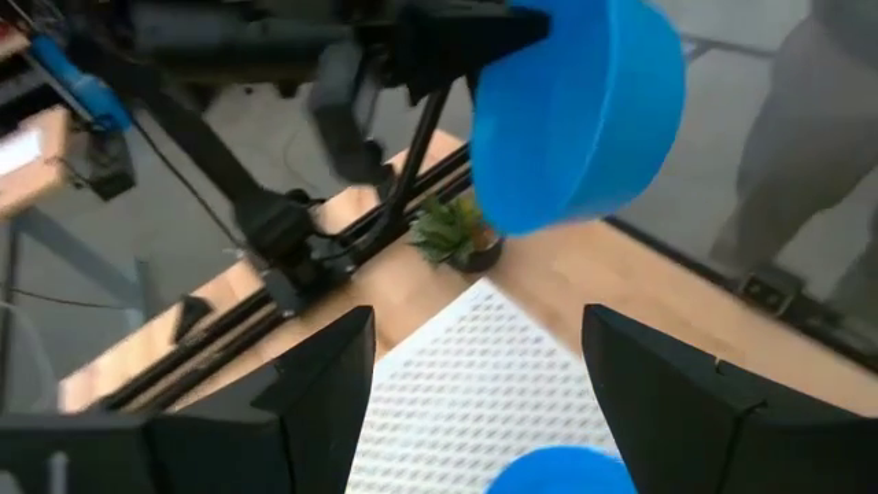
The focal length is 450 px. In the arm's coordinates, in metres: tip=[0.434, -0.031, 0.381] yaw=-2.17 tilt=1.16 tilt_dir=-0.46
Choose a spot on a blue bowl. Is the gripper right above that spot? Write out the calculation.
Blue bowl: pixel (580, 98)
Spot straight below the gripper: below the image
Offset right in the image ≈ 0.052 m
Offset up in the image ≈ 0.145 m
Image right, in the arm's axes = (cos(yaw), sin(yaw)) = (cos(-2.17), sin(-2.17)) = (-0.564, -0.826)
Image up, in the arm's axes = (-sin(yaw), cos(yaw)) = (0.826, -0.564)
Move = offset right × image right + offset up × image up = 0.052 × (-0.564, -0.826) + 0.145 × (0.826, -0.564) = (0.090, -0.125) m
New position = tip + move = (0.434, -0.031) + (0.090, -0.125) = (0.524, -0.156) m
Length of the move = √(0.090² + (-0.125)²) = 0.154 m
Lined up (within 0.02 m)? 0.154 ≥ 0.02, so no
